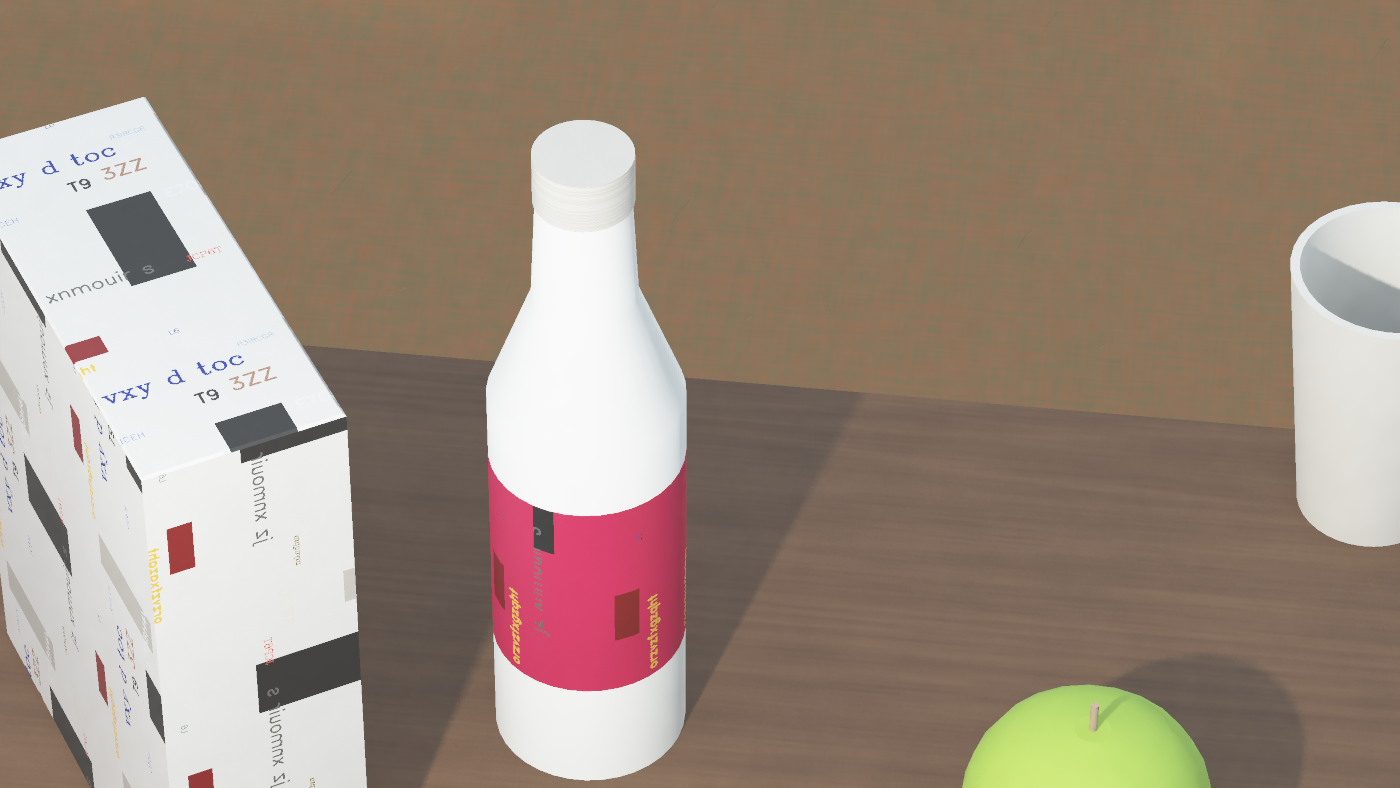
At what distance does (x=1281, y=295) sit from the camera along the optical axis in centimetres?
304.9

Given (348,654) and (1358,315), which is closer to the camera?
(348,654)

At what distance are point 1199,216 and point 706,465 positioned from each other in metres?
1.346

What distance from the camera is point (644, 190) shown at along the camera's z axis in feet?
10.215

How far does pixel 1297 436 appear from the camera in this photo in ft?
5.753

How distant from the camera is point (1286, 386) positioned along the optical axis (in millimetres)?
2994

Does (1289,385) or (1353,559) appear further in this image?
(1289,385)

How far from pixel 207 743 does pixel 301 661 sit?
3.7cm

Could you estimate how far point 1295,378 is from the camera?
1.737 meters

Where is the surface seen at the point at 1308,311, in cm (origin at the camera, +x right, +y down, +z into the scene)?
(19.2, -2.6, 170.1)

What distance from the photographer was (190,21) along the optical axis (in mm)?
3225

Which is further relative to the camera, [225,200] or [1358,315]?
[225,200]

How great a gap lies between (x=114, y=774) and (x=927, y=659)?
0.873 feet

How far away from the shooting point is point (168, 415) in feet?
4.950

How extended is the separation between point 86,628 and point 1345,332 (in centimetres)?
40.4

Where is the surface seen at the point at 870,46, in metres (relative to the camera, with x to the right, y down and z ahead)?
(0.101, -0.207, 3.211)

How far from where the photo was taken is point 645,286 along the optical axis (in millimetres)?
3053
